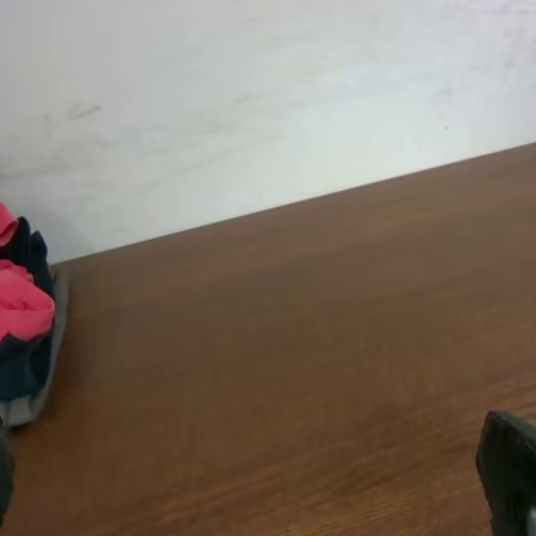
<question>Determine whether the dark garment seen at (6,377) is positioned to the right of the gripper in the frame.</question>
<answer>no</answer>
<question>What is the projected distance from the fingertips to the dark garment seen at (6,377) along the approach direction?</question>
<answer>Something like 21.1 cm.</answer>
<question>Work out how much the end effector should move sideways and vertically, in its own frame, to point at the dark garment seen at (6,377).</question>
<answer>The gripper should go 17.8 cm left and 15.5 cm down.</answer>
